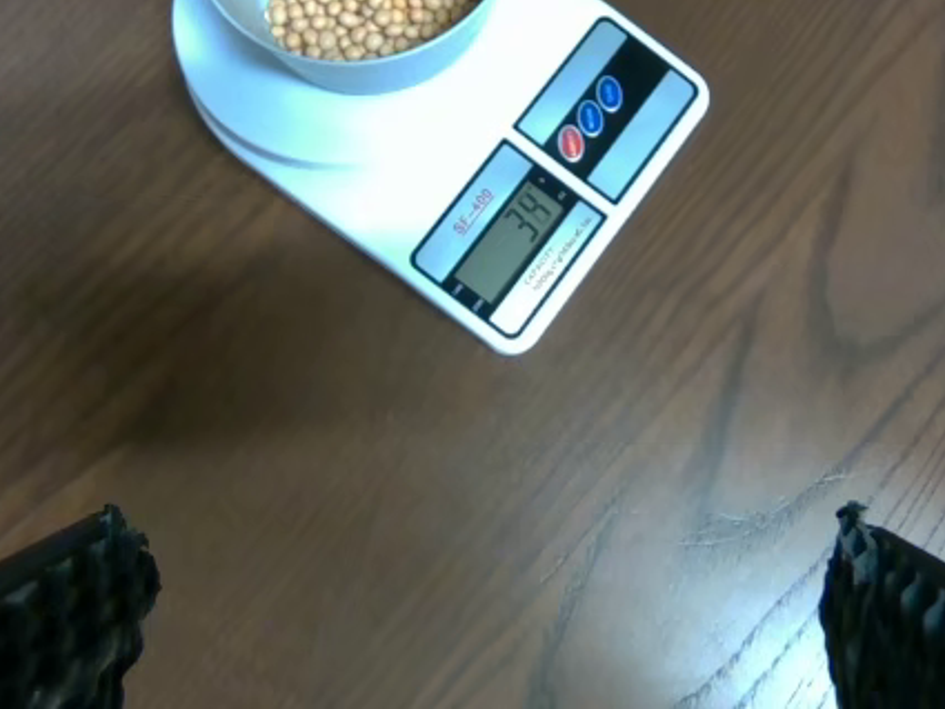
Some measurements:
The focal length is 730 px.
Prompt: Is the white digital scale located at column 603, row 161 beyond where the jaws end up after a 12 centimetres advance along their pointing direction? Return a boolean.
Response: True

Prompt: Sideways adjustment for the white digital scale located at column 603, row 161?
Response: It comes to 4.8 centimetres right.

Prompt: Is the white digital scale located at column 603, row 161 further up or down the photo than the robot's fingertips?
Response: In the photo, the white digital scale located at column 603, row 161 appears further up.

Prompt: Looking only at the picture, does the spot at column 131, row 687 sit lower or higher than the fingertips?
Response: The spot at column 131, row 687 is lower in the picture.

